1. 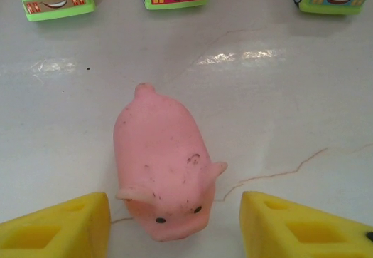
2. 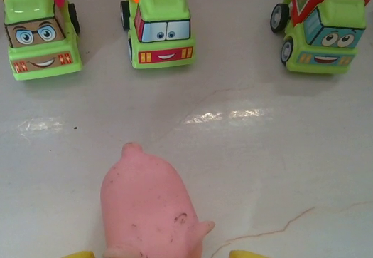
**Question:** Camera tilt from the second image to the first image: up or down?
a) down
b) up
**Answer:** a

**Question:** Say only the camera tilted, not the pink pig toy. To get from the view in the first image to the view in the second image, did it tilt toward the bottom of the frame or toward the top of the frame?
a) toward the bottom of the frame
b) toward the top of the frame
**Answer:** b

